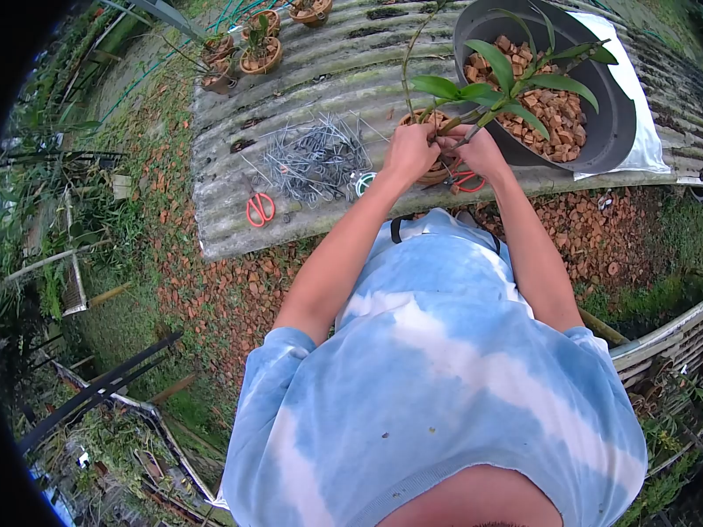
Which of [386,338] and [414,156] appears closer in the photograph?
[386,338]

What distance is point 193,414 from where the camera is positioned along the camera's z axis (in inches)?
69.19

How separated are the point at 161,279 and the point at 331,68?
1.742m

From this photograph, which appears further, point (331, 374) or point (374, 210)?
point (374, 210)

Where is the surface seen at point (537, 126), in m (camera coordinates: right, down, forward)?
(0.214, -0.169, 0.235)

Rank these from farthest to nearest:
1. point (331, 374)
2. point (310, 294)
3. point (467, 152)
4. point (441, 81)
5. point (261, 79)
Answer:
point (261, 79)
point (467, 152)
point (310, 294)
point (441, 81)
point (331, 374)

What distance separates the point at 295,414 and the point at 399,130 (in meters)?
0.409

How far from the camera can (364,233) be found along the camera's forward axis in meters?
0.384

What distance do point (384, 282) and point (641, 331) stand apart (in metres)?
1.936

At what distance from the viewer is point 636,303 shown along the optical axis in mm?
961

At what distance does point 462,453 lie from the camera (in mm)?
128

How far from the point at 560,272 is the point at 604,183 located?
680 mm

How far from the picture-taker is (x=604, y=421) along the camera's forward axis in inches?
4.89

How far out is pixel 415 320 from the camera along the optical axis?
26.1 centimetres

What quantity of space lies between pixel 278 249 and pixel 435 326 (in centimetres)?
128.4

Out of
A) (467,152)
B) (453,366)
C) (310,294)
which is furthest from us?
(467,152)

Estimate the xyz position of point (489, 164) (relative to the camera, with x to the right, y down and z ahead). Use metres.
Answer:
(0.220, -0.165, 0.378)

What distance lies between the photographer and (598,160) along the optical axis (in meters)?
0.374

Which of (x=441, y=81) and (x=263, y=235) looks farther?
(x=263, y=235)

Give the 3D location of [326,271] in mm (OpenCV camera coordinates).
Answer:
(-33, 10, 360)

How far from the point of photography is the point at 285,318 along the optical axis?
0.354 meters

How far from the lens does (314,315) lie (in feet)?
1.178

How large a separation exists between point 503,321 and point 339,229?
0.803 feet
